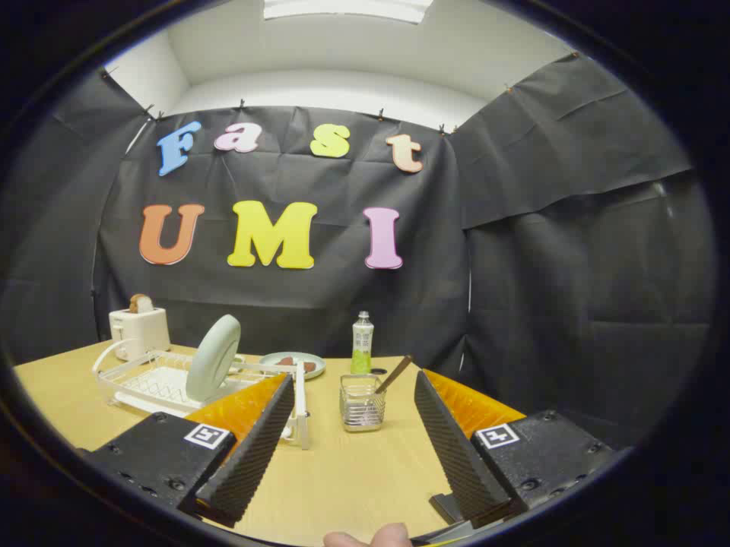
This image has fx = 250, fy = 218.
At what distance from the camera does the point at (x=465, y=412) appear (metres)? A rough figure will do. 0.09 metres.
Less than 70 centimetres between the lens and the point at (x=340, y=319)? No.
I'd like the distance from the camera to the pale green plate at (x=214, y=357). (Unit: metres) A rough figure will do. 0.31 metres.
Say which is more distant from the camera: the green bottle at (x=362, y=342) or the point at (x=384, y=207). The point at (x=384, y=207).
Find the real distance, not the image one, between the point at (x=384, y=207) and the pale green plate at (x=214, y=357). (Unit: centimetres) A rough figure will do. 99 centimetres.
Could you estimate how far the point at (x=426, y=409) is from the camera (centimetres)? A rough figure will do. 11 centimetres.
